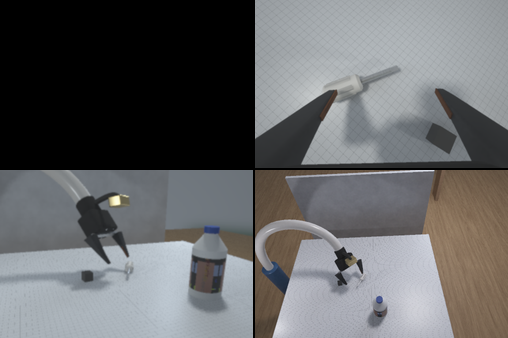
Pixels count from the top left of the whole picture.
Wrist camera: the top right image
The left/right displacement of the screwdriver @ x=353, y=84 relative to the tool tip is 4 cm to the left.
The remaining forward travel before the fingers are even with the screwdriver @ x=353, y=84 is 2 cm.
